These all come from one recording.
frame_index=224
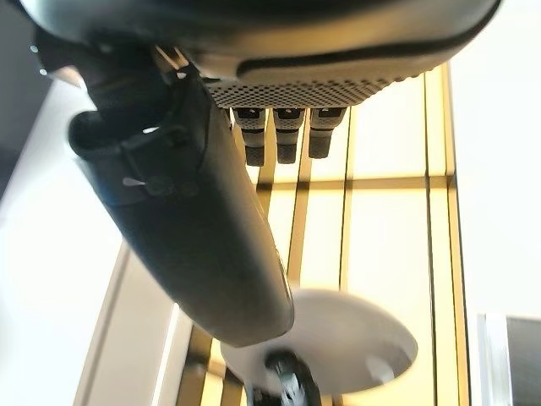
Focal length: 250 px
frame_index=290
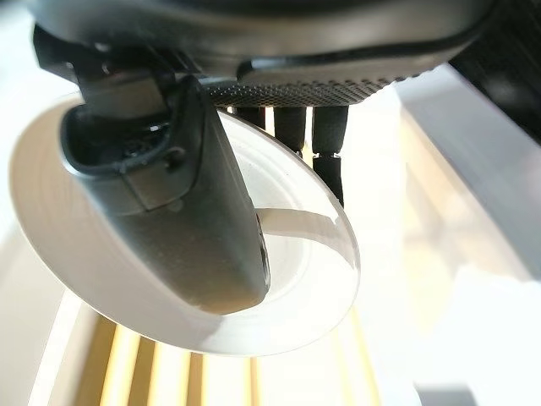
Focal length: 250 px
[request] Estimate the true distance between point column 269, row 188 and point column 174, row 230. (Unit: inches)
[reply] 2.9
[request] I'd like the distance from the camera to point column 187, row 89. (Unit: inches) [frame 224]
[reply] 2.0
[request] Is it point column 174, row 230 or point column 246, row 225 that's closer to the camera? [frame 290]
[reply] point column 174, row 230
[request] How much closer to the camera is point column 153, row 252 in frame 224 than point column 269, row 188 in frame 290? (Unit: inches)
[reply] 2.7
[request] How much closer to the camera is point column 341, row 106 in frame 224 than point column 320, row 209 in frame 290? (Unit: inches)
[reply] 1.8
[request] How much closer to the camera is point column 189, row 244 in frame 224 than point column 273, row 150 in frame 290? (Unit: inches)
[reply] 2.0
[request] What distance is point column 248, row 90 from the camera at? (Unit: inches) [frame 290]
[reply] 2.7
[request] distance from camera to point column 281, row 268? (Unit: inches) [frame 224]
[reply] 3.7
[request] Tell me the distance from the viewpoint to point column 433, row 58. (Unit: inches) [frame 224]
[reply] 2.0
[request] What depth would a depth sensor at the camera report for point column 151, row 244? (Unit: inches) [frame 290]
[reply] 2.6
